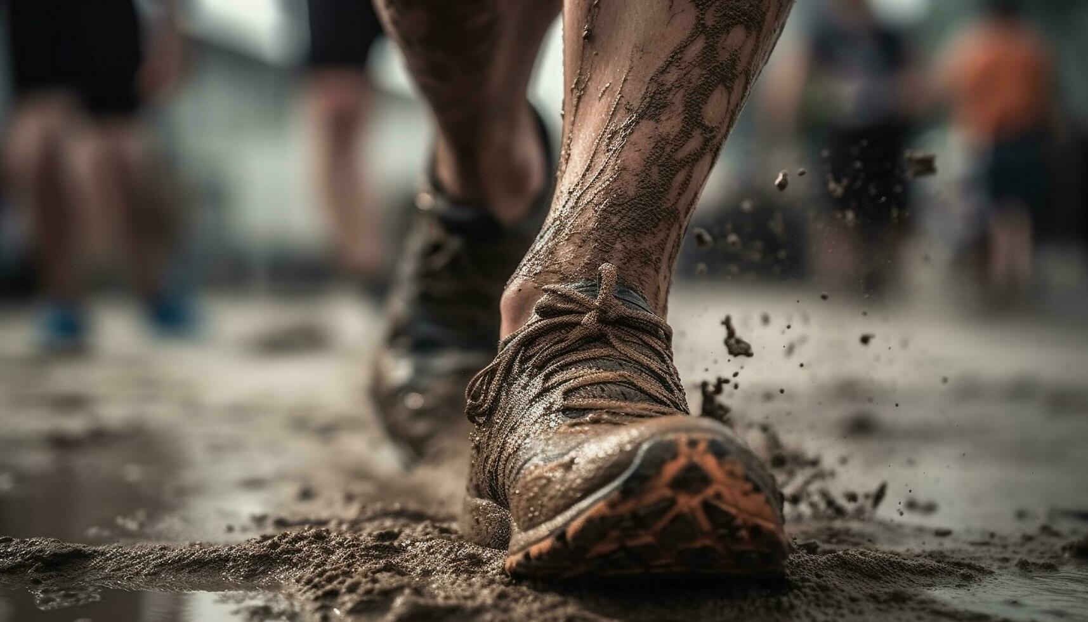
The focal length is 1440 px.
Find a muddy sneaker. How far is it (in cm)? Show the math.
Location: (446, 311)
Endpoints: (404, 445), (538, 115)
Apparent size = √((538 − 404)² + (445 − 115)²) = 356 px
Real size ≈ 22.5 cm
Distance from the camera = focal length × real size / apparent size = 1440 × 22.5 / 356 = 91.0 cm
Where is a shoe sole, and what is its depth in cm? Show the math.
Location: (664, 520)
Endpoints: (511, 550), (777, 498)
Apparent size = √((777 − 511)² + (550 − 498)²) = 271 px
Real size ≈ 9.8 cm
Distance from the camera = focal length × real size / apparent size = 1440 × 9.8 / 271 = 52.1 cm
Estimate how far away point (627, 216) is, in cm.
61.4
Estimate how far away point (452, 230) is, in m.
0.91
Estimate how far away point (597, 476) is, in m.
0.53
